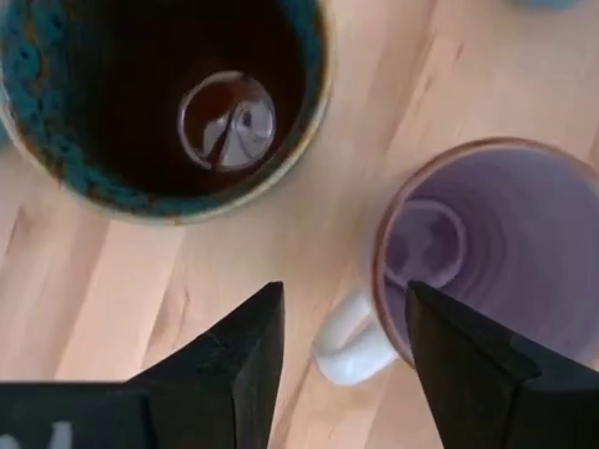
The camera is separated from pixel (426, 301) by nine centimetres.
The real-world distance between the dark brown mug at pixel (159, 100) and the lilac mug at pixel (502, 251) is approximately eighteen centimetres.
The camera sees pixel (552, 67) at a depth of twenty-two centimetres.
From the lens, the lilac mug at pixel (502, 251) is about eighteen centimetres away.
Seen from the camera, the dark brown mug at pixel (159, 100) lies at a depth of twenty centimetres.
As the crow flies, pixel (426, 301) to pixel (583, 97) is twenty-one centimetres.
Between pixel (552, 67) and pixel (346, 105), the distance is twelve centimetres.
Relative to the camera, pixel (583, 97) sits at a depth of twenty-two centimetres.
